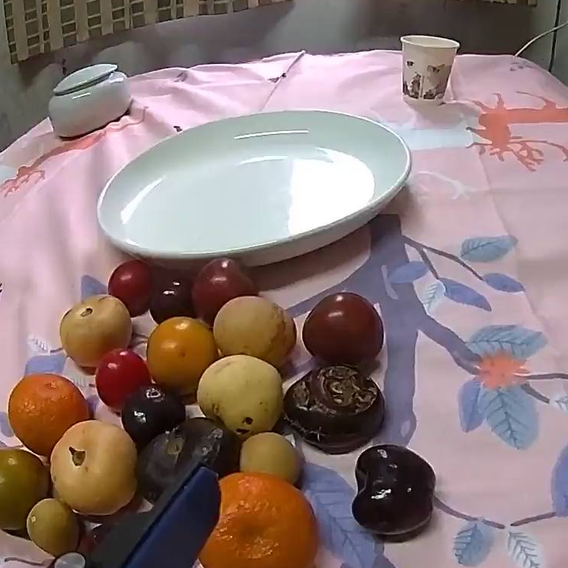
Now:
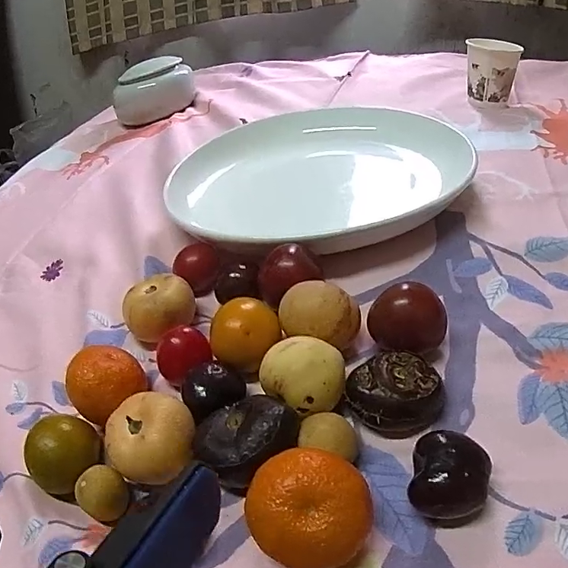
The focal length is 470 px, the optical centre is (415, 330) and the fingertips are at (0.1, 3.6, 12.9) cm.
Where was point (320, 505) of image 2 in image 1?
[264, 531]
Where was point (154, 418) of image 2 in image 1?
[97, 448]
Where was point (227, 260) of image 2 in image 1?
[161, 276]
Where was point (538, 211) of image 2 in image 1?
[474, 210]
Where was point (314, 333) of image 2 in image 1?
[249, 351]
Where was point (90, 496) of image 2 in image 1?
[42, 531]
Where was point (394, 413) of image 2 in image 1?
[333, 429]
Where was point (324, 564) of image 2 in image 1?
out of view
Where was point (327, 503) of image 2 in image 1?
[270, 529]
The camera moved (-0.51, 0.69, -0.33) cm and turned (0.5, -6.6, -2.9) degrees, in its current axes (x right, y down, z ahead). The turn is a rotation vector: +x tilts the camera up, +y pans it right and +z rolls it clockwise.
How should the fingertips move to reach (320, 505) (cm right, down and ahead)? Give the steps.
In image 1: (264, 531)
Lens distortion: too large to triangulate
Depth ~ 14.5 cm
Right of the camera ~ -3.1 cm
Down from the camera ~ 5.8 cm
From the fingertips = (right, down, depth) - fingertips = (-3.1, 5.8, 14.5) - (0.1, 3.6, 12.9) = (-3.2, 2.2, 1.6) cm
Would the fingertips close on that exact spot? no
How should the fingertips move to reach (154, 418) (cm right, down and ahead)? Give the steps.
In image 1: (97, 448)
Lens distortion: too large to triangulate
Depth ~ 17.7 cm
Right of the camera ~ -11.2 cm
Down from the camera ~ 3.8 cm
From the fingertips = (right, down, depth) - fingertips = (-11.2, 3.8, 17.7) - (0.1, 3.6, 12.9) = (-11.3, 0.2, 4.8) cm
Would the fingertips close on that exact spot? no
